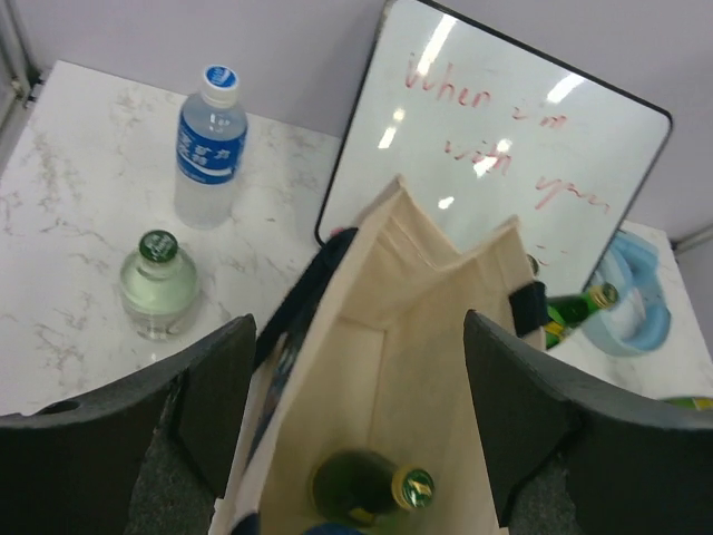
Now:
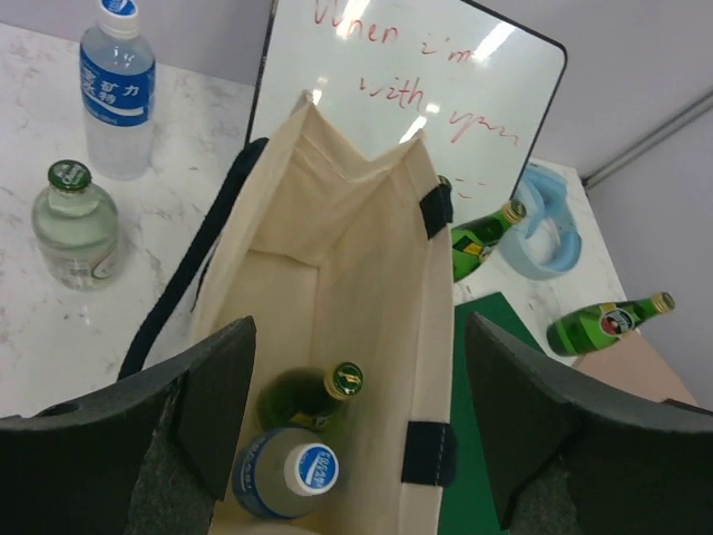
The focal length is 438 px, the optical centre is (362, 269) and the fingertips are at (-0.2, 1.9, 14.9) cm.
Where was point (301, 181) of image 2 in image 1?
[382, 258]
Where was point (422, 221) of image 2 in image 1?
[511, 316]
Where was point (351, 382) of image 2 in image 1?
[421, 494]
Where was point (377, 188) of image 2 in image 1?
[459, 269]
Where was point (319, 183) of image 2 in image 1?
[400, 263]
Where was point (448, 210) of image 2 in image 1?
[542, 311]
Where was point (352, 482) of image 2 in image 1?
out of view
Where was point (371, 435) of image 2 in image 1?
out of view
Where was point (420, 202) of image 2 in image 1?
[510, 296]
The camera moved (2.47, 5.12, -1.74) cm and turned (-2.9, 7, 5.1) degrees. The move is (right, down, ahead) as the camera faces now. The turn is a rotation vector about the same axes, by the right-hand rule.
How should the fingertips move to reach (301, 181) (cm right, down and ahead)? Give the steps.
In image 1: (382, 258)
Lens distortion: small
Without the rotation = (382, 258) rotated by (2.9, -7, -5.1) degrees = (326, 236)
Disparity in y = 236 − 181 = 55 px
Pixels from centre = 236 − 269 = -33 px
Depth = (focal length × move down − pixels from centre × move ahead) / disparity = (438 × 5.12 − (-33) × (-1.74)) / 55 = (2242.56 − 57.42) / 55 = 2185.14 / 55 = 39.7 cm
Right of the camera = (x − centre x) × depth / focal length = (301 − 362) × 39.7 / 438 = -5.5 cm
Down from the camera = (y − centre y) × depth / focal length = (181 − 269) × 39.7 / 438 = -8.0 cm
Offset = (right, down, depth) − fingertips = (-5.5, -8.0, 39.7) − (-0.2, 1.9, 14.9) = (-5.3, -9.9, 24.8) cm
Between the fingers? no
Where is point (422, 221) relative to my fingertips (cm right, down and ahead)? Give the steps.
In image 1: (511, 316)
Lens distortion: small
Without the rotation = (511, 316) rotated by (2.9, -7, -5.1) degrees = (456, 282)
Disparity in y = 282 − 221 = 61 px
Pixels from centre = 282 − 269 = 13 px
Depth = (focal length × move down − pixels from centre × move ahead) / disparity = (438 × 5.12 − 13 × (-1.74)) / 61 = (2242.56 − (-22.62)) / 61 = 2265.18 / 61 = 37.1 cm
Right of the camera = (x − centre x) × depth / focal length = (422 − 362) × 37.1 / 438 = 5.1 cm
Down from the camera = (y − centre y) × depth / focal length = (221 − 269) × 37.1 / 438 = -4.1 cm
Offset = (right, down, depth) − fingertips = (5.1, -4.1, 37.1) − (-0.2, 1.9, 14.9) = (5.3, -6.0, 22.2) cm
Between the fingers? no
